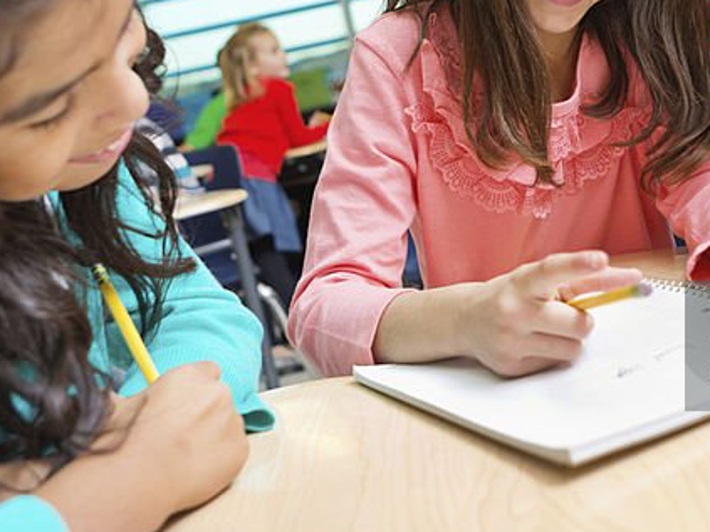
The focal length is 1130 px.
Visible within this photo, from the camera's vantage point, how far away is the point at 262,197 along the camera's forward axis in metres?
4.14

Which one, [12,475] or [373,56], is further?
[373,56]

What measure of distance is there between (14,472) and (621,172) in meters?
0.82

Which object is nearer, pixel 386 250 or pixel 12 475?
pixel 12 475

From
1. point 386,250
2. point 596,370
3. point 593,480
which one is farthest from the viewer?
point 386,250

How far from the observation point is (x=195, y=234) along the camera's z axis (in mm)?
3830

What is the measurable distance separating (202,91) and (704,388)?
25.2ft

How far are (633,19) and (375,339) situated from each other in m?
0.52

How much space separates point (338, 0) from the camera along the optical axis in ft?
26.7

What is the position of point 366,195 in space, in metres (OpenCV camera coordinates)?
(0.01, -0.07, 1.12)

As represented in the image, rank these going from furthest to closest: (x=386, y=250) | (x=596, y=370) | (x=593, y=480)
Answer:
(x=386, y=250) → (x=596, y=370) → (x=593, y=480)

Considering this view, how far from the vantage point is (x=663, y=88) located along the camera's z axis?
3.89 ft

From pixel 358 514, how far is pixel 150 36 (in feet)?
1.40

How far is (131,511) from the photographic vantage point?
62 centimetres

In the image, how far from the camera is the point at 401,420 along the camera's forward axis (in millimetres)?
748

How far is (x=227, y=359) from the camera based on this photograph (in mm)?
854

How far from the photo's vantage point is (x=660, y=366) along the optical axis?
71 centimetres

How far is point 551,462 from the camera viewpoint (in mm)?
616

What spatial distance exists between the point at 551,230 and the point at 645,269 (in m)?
0.20

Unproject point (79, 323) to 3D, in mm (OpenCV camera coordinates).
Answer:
(-161, 32, 707)

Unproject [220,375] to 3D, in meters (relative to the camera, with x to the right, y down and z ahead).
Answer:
(-0.09, 0.07, 0.78)

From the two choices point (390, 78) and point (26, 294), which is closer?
point (26, 294)

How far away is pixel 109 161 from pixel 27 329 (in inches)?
4.8
